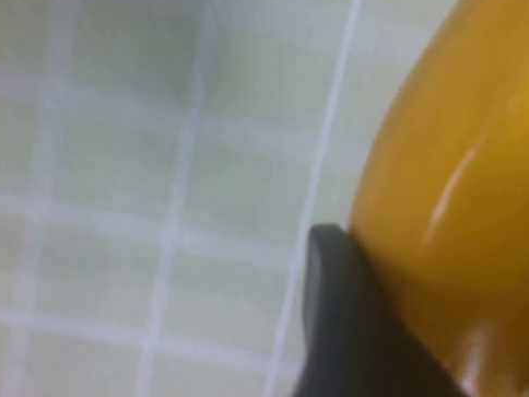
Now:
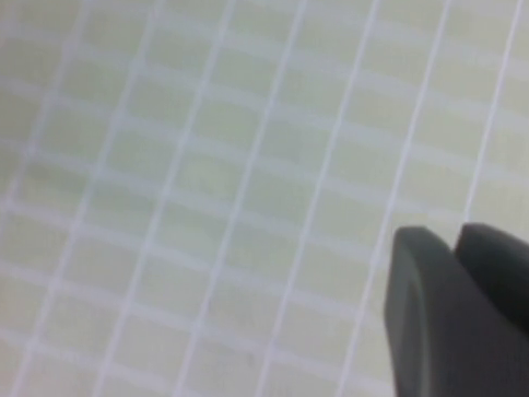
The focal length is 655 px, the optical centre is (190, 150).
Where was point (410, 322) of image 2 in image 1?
on the gripper
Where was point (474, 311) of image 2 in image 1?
on the gripper
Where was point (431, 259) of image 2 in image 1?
on the gripper
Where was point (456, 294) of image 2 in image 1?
on the gripper
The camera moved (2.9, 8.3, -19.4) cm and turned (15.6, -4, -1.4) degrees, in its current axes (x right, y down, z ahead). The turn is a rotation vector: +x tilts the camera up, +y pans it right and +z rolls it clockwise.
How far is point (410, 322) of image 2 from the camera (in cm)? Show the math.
Match in image 1: it moves with the camera, so can't triangulate
Depth by eye ≈ 10.6 cm
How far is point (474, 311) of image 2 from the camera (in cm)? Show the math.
Match in image 1: it moves with the camera, so can't triangulate
Depth by eye ≈ 8.6 cm
